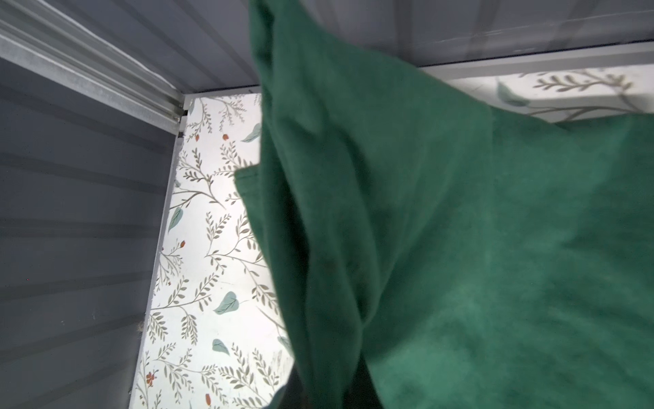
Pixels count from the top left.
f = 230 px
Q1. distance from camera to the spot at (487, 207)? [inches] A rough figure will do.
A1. Approximately 5 inches.

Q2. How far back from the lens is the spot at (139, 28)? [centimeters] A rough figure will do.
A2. The depth is 22 centimeters.

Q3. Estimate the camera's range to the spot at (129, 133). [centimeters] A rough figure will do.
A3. It's about 30 centimeters away.

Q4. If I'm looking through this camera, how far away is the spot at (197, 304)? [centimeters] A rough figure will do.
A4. About 24 centimeters.

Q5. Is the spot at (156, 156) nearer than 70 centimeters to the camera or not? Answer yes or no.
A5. Yes.

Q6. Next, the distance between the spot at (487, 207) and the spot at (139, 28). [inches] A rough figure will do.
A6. ~13 inches

